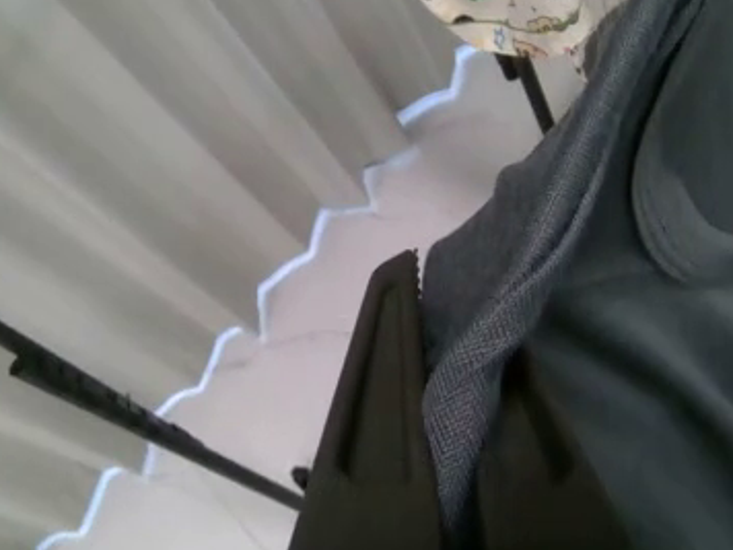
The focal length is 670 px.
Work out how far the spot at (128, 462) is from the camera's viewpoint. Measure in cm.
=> 152.8
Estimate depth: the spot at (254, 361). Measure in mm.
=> 1561
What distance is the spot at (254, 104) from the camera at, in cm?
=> 142.0
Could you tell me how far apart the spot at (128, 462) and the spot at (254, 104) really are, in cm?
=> 86.1
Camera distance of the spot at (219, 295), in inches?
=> 60.0
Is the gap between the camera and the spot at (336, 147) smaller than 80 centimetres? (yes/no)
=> no
